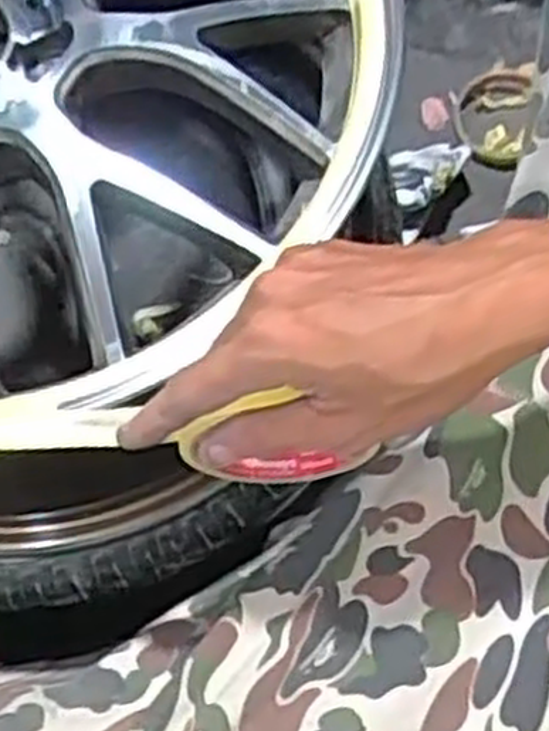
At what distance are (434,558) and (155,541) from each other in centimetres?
23.9

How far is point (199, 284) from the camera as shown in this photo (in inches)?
34.68

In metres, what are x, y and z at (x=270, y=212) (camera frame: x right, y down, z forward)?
(-0.003, -0.108, 0.780)

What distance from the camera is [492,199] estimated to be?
0.912 m

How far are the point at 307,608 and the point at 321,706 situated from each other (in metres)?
0.044

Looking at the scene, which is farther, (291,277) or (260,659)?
(260,659)

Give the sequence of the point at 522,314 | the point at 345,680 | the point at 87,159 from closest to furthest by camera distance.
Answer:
the point at 522,314 < the point at 345,680 < the point at 87,159

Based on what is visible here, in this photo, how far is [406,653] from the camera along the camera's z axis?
466mm

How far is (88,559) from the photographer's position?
660mm

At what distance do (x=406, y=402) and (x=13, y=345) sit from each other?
55.2 cm

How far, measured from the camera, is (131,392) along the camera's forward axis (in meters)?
0.487

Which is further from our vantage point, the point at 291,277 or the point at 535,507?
the point at 535,507

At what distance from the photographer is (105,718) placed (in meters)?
0.498

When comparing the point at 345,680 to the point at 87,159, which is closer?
the point at 345,680

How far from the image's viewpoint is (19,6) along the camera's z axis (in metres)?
0.604

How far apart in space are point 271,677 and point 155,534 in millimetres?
206

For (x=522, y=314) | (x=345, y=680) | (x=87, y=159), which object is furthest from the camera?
(x=87, y=159)

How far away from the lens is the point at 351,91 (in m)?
0.565

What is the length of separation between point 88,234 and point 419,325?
204mm

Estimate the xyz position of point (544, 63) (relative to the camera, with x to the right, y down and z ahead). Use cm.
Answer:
(14.0, -15.5, 56.8)

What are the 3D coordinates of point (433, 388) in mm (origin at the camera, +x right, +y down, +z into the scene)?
(59, 9, 398)

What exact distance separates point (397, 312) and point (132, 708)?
238 millimetres

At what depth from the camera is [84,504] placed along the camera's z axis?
64.8 centimetres
